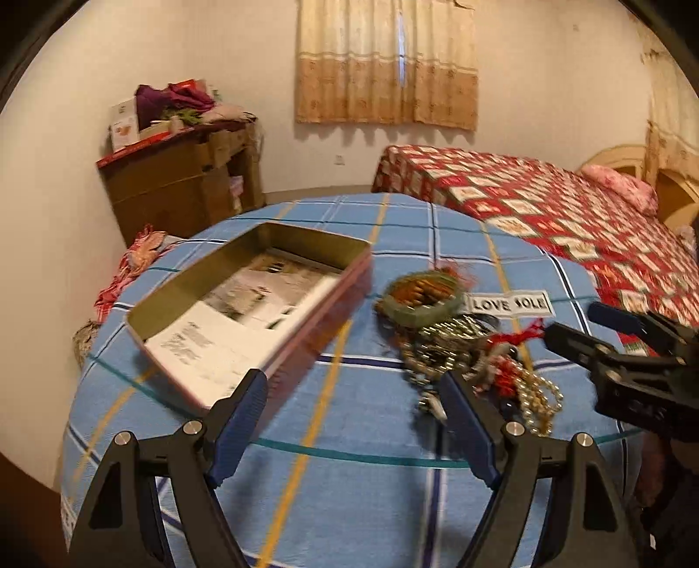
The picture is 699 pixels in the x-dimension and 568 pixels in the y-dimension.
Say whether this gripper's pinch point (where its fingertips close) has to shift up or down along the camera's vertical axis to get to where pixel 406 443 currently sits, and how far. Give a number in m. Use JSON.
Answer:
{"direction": "down", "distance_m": 0.052}

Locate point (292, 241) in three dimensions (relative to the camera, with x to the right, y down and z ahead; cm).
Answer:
(-6.9, -6.8, 29.8)

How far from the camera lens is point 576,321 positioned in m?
0.197

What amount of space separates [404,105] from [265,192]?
1376 millimetres

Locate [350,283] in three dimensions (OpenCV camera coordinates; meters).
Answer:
(-0.002, -0.014, 0.215)

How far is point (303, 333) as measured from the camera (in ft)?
0.565

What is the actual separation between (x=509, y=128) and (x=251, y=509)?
2.805 meters

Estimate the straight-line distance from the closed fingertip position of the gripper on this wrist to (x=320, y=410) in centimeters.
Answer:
5.7

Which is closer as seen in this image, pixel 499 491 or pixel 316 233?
pixel 499 491

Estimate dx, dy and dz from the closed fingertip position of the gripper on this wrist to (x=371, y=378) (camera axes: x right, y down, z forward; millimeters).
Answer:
(14, 20, 56)

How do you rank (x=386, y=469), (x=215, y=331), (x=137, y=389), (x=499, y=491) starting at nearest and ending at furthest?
1. (x=499, y=491)
2. (x=386, y=469)
3. (x=137, y=389)
4. (x=215, y=331)

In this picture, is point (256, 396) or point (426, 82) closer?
point (256, 396)

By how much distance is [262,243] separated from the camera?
1.020ft

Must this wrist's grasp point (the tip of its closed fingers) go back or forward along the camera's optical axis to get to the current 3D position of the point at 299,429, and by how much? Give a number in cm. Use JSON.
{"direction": "forward", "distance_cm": 2.5}

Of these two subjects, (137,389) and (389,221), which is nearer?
(137,389)

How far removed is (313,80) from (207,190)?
1.304 meters

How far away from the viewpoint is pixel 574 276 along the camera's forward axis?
235mm

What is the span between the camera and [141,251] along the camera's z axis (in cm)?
85.1

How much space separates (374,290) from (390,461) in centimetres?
16.5

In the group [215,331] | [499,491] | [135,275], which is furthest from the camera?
[135,275]

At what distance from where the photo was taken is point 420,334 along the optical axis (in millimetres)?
191

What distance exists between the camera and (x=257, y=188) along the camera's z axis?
1852 mm

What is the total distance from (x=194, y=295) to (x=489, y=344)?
0.894 feet

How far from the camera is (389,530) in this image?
0.328ft

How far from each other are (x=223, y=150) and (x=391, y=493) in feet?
4.488

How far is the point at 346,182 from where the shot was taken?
7.069ft

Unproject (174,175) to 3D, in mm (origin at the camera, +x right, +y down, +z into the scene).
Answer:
(-767, -542, 882)
